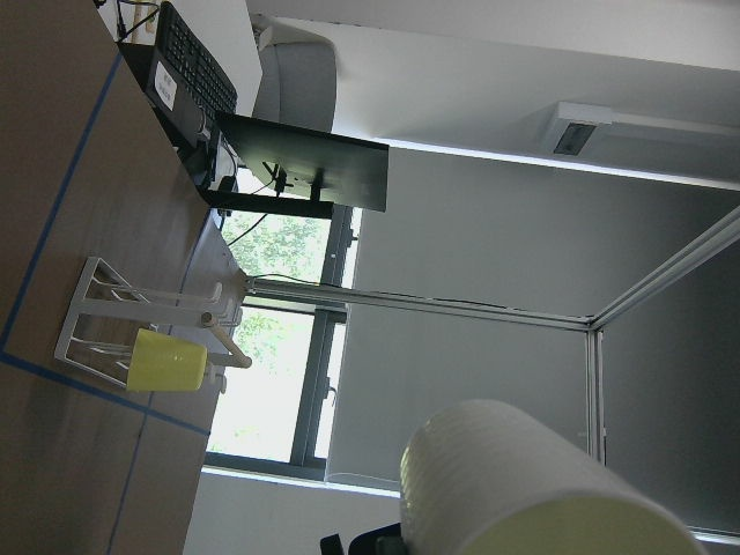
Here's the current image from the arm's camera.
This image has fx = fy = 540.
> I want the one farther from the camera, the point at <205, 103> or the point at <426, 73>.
point at <426, 73>
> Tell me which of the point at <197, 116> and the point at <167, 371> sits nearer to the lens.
point at <167, 371>
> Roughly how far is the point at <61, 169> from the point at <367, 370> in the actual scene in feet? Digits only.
6.8
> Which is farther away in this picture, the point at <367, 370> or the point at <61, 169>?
point at <367, 370>
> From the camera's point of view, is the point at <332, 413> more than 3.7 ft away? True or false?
true
